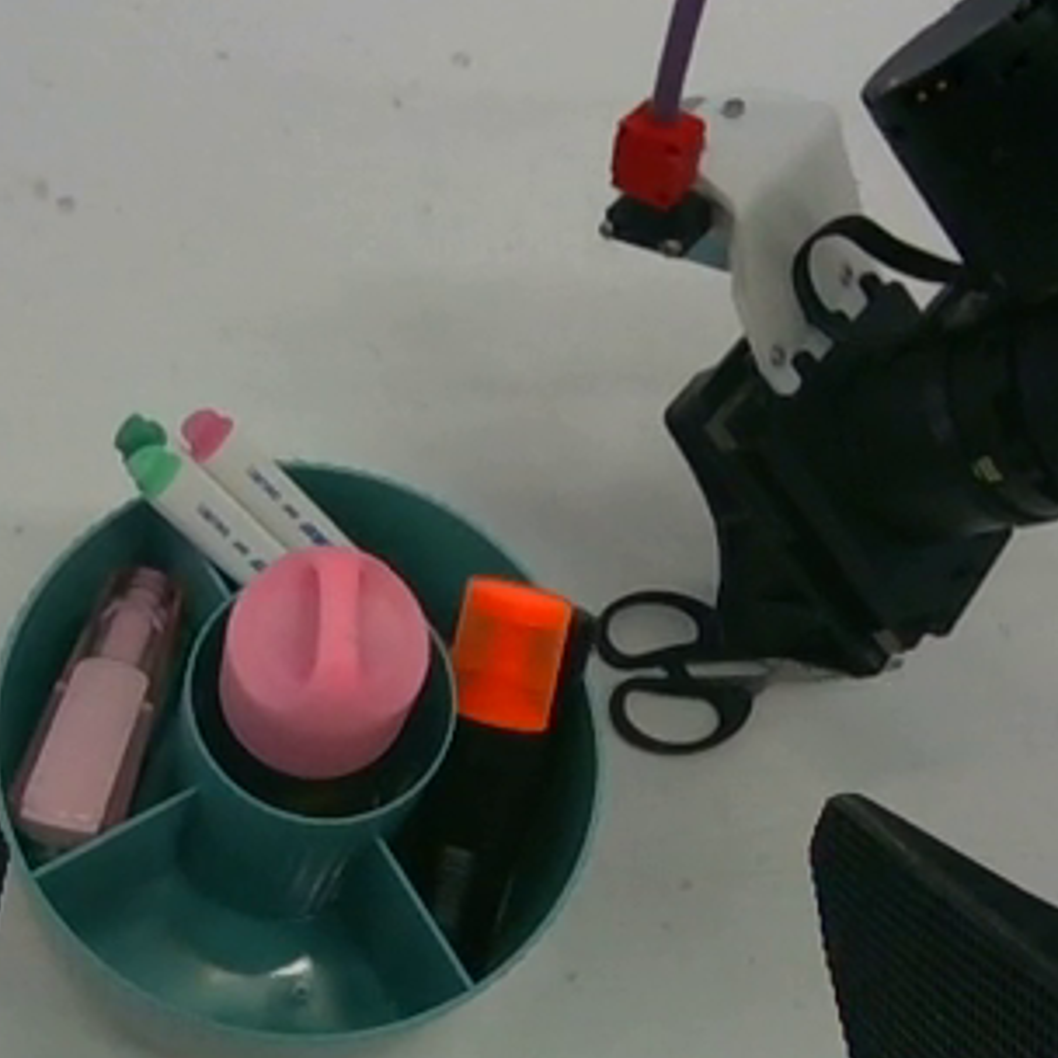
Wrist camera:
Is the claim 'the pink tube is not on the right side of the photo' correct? yes
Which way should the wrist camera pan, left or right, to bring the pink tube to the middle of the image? left
